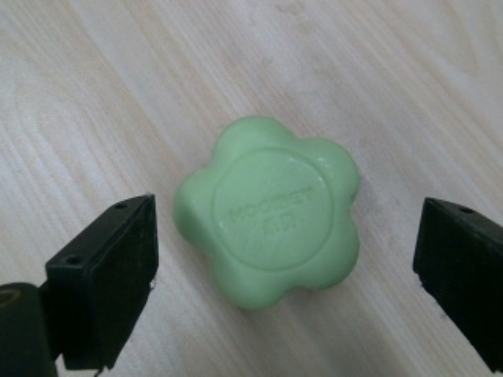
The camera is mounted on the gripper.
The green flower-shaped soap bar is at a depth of 108 mm.
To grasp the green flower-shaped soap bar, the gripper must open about 57 mm.
